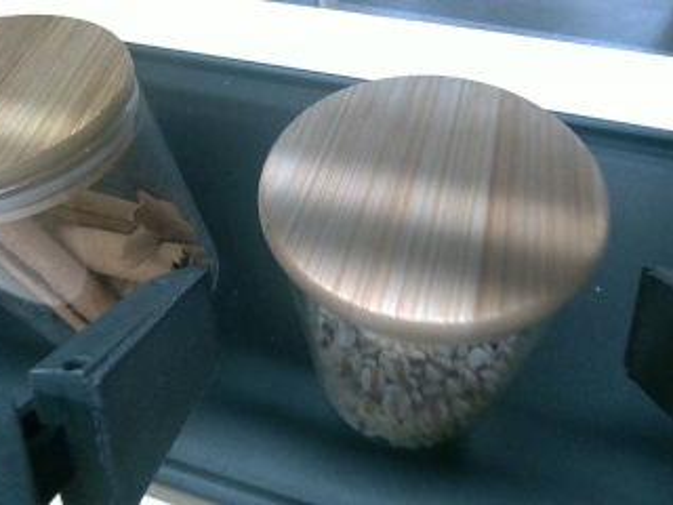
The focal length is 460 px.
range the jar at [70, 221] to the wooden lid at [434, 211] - 7 centimetres.
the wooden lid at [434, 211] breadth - 6 centimetres.
